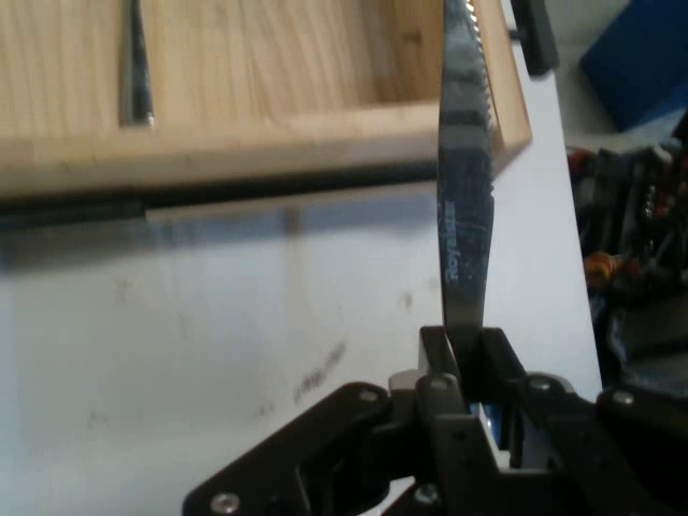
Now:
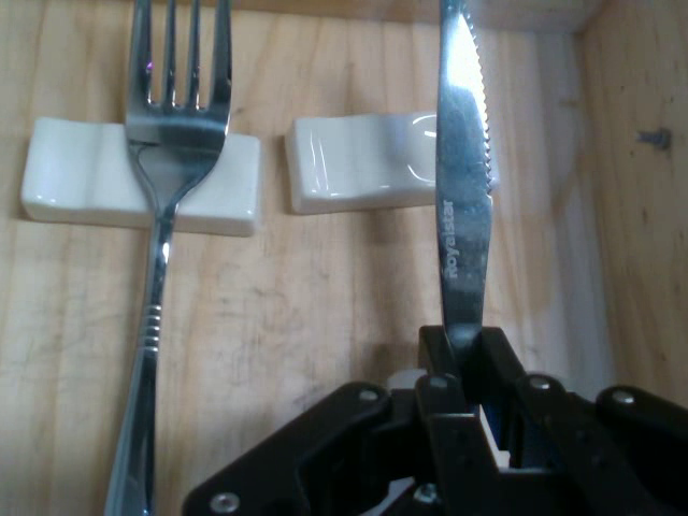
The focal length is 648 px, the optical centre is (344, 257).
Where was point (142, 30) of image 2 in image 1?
out of view
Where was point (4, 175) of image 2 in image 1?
out of view
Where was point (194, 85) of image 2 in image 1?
out of view
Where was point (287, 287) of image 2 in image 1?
out of view
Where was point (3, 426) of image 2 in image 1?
[68, 41]
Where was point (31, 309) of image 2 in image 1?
out of view
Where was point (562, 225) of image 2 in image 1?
out of view
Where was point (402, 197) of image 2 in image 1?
out of view
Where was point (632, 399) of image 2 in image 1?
on the gripper
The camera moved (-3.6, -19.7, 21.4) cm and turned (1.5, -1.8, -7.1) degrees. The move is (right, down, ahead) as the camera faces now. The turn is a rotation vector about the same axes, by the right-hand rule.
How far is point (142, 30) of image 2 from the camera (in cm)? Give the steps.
Match in image 1: out of view, so can't triangulate
Depth ≈ 21.9 cm
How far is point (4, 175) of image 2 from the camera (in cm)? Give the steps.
Match in image 1: out of view, so can't triangulate
Depth ≈ 22.4 cm
